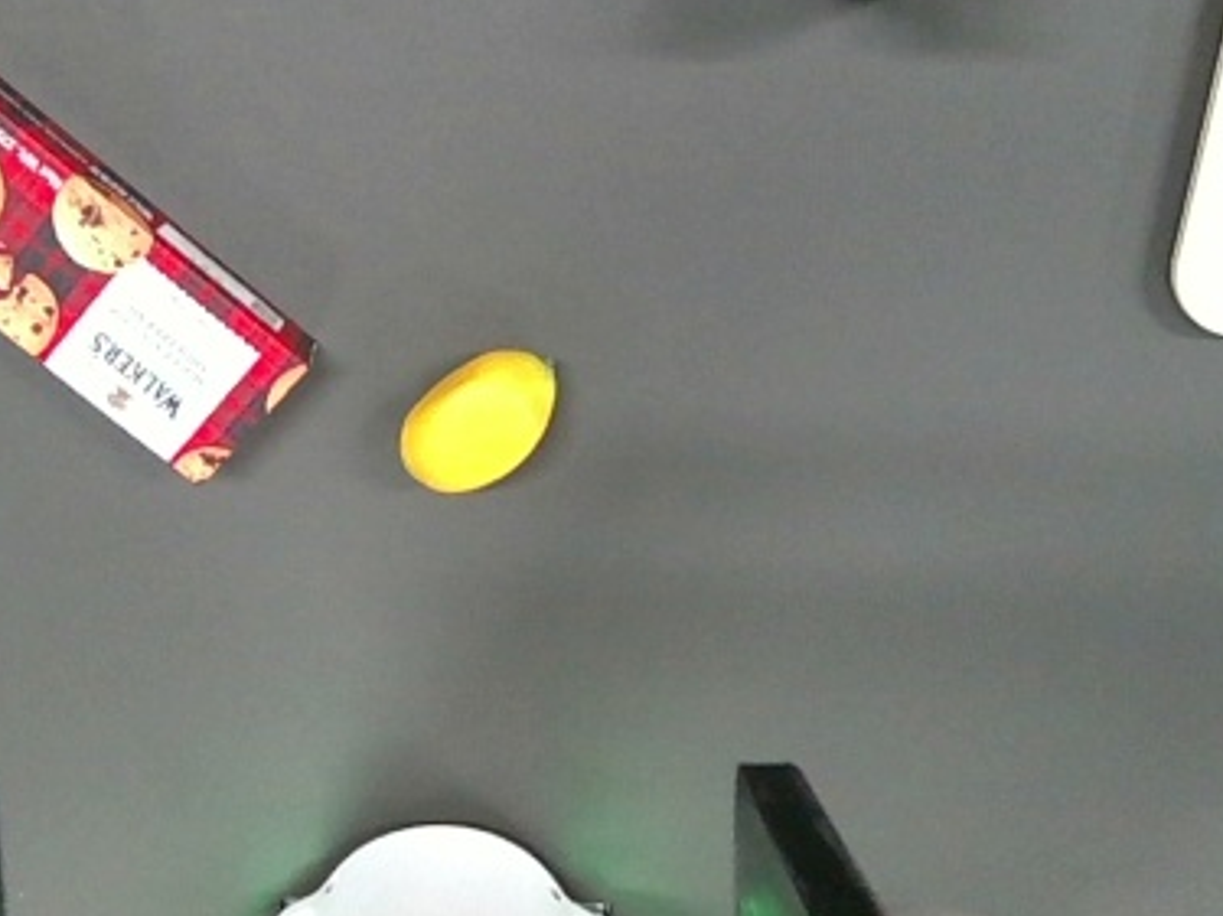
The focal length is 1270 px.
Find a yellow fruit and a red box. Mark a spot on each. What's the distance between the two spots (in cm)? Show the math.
Yellow fruit: at (477, 422), depth ≈ 57.7 cm
Red box: at (53, 246), depth ≈ 56.2 cm
Offset in the image plane ≈ 20.5 cm
Depth offset = 57.7 - 56.2 = 1.5 cm
Total distance = √(offset in the image plane² + depth offset²) = √(20.5² + 1.5²) = 20.6 cm
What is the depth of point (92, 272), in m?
0.566
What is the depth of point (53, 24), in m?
0.574
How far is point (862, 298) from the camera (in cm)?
60.6
